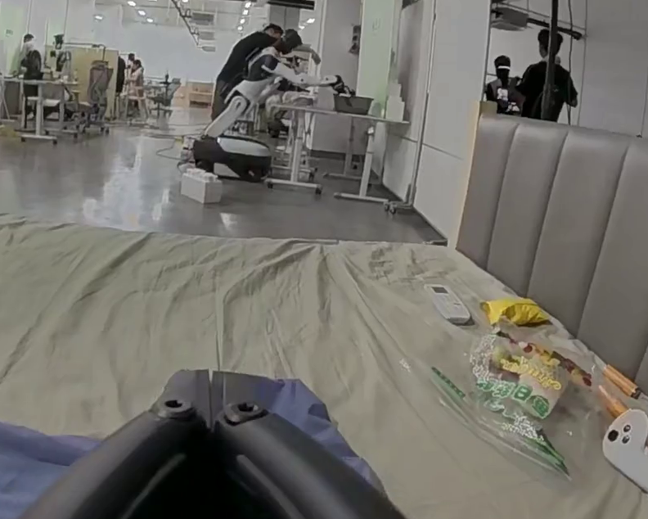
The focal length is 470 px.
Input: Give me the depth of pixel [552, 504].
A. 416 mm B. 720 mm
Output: A
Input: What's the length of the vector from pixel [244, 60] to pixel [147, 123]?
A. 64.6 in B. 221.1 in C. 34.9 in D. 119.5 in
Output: D
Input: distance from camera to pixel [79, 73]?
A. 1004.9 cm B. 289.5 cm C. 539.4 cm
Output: C
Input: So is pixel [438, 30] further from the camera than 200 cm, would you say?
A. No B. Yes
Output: B
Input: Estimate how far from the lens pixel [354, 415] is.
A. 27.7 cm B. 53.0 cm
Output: B
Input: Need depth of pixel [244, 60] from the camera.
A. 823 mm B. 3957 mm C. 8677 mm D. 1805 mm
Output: B
